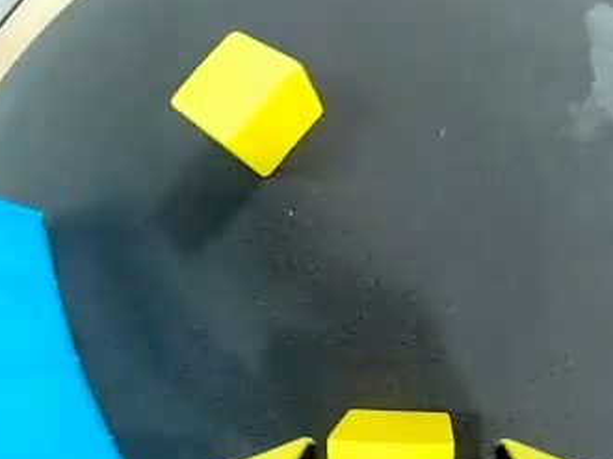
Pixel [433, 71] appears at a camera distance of twelve centimetres.
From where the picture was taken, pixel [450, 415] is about ten centimetres away.
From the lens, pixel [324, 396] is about eleven centimetres away.
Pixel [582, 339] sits nine centimetres from the camera.
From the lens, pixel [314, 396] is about eleven centimetres away.
